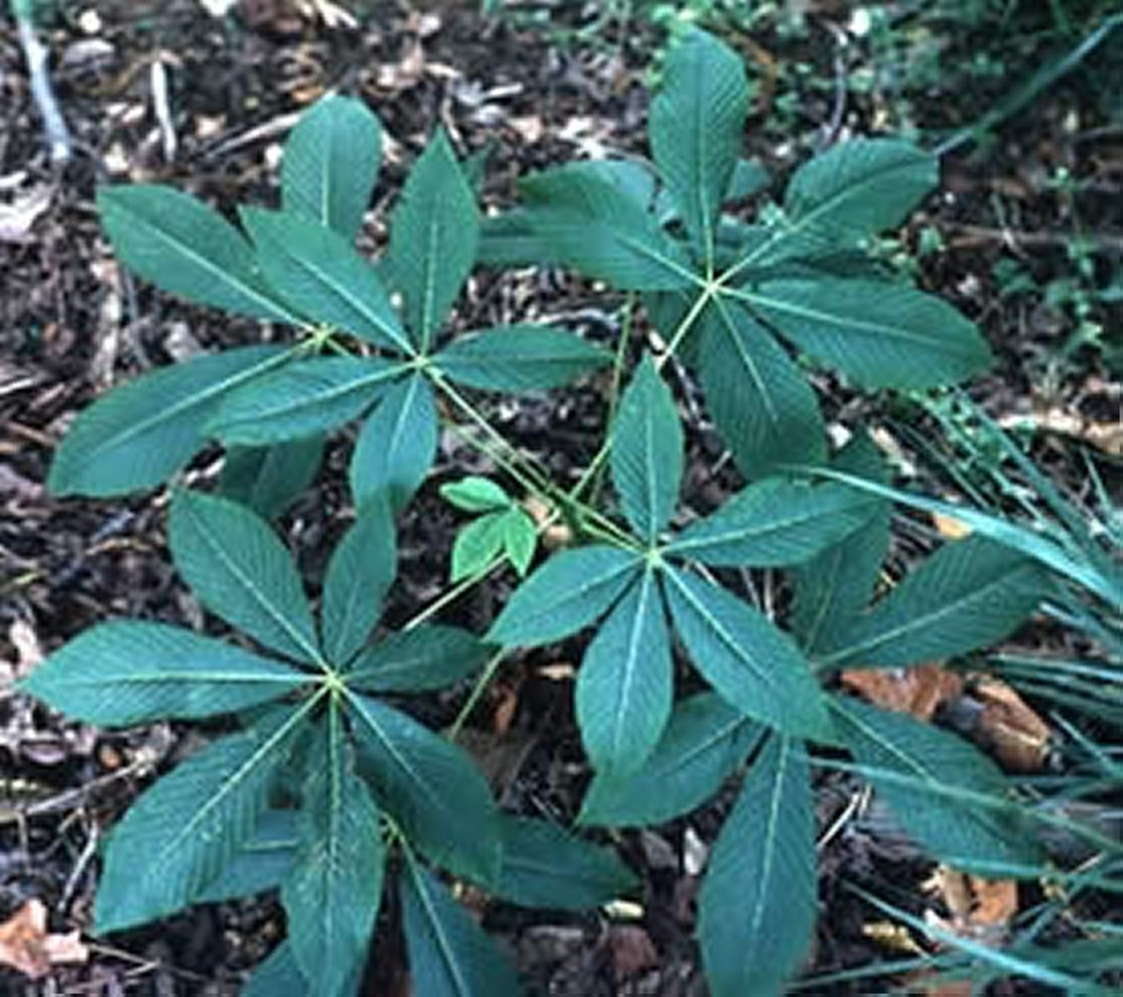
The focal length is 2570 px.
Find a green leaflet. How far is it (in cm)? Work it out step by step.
Position in the image: (155, 676)
Edges: (22, 680), (308, 676)
Size in the image = sqrt((308 - 22)^2 + (680 - 676)^2) = 286 px
Real size: about 12.0 cm
Distance from the camera = focal length * real size / size in the image = 2570 * 12.0 / 286 = 107.8 cm
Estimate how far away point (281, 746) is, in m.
1.078
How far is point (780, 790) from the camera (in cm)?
110.8
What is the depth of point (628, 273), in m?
1.139
